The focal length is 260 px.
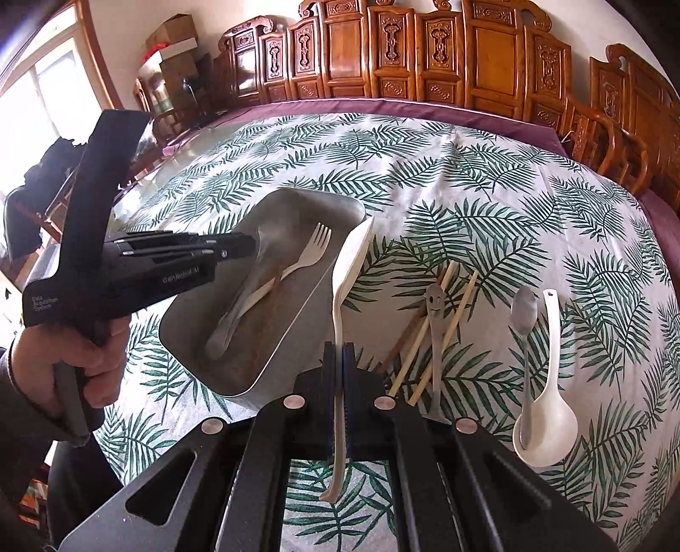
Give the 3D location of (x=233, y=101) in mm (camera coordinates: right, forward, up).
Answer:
(-726, 1372, 1283)

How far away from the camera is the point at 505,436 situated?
14.7 cm

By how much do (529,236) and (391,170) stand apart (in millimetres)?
218

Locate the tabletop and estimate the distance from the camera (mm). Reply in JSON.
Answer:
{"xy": [488, 191], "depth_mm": 309}

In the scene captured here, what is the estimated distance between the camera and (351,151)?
0.423 m

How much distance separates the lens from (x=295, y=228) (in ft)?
0.997

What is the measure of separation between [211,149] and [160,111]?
142.2 cm

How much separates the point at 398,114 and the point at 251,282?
90.0 centimetres

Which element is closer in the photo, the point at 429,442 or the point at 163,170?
the point at 429,442

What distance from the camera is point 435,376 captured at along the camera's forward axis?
18.7 centimetres

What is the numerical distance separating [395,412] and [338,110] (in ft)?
3.767

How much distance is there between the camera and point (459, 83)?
2.547 ft

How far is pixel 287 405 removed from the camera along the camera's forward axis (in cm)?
7.9

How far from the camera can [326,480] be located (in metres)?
0.153

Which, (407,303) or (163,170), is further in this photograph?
(163,170)

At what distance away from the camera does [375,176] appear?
36.0 centimetres

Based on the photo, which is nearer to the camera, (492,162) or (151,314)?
(151,314)

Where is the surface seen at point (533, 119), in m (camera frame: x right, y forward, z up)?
(0.819, 0.692, 0.704)
